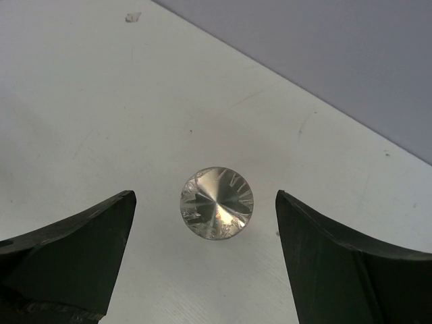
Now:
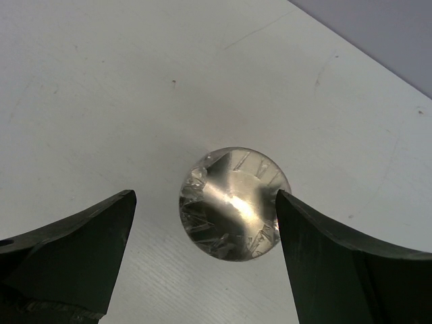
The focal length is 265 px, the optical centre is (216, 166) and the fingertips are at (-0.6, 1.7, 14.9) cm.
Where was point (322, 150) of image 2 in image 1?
[305, 183]
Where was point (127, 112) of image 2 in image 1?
[155, 152]
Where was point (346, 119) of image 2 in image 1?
[324, 159]
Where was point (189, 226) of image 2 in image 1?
[185, 215]
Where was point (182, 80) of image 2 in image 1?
[197, 130]
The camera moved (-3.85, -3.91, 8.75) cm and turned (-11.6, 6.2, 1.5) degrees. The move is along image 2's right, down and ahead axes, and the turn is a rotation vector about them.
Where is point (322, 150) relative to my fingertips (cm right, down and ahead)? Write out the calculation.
In image 1: (305, 183)
Lens distortion: small
With the camera's turn undone = (305, 183) rotated by (11.6, -6.2, -1.5) degrees = (274, 127)
Parallax in x = 274 - 322 = -48 px
Pixels from centre = 274 - 216 = 58 px
Depth = (focal length * move right - pixels from centre * move ahead) / parallax = (265 * (-3.85) - 58 * 8.75) / (-48) = (-1020.25 - 507.5) / (-48) = -1527.75 / (-48) = 31.8 cm
Right of the camera: about 12.9 cm
Down from the camera: about -1.8 cm
From the fingertips = (right, down, depth) - fingertips = (12.9, -1.8, 31.8) - (-0.6, 1.7, 14.9) = (13.5, -3.5, 16.9) cm
Between the fingers? no
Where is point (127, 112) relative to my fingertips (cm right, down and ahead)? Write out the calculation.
In image 1: (155, 152)
Lens distortion: small
With the camera's turn undone = (155, 152) rotated by (11.6, -6.2, -1.5) degrees = (120, 98)
Parallax in y = 98 - 112 = -14 px
Pixels from centre = 98 - 166 = -68 px
Depth = (focal length * move down - pixels from centre * move ahead) / parallax = (265 * (-3.91) - (-68) * 8.75) / (-14) = (-1036.15 - (-595)) / (-14) = -441.15 / (-14) = 31.5 cm
Right of the camera = (x - centre x) * depth / focal length = (127 - 216) * 31.5 / 265 = -10.6 cm
Down from the camera = (y - centre y) * depth / focal length = (112 - 166) * 31.5 / 265 = -6.4 cm
From the fingertips = (right, down, depth) - fingertips = (-10.6, -6.4, 31.5) - (-0.6, 1.7, 14.9) = (-10.0, -8.1, 16.6) cm
Between the fingers? no
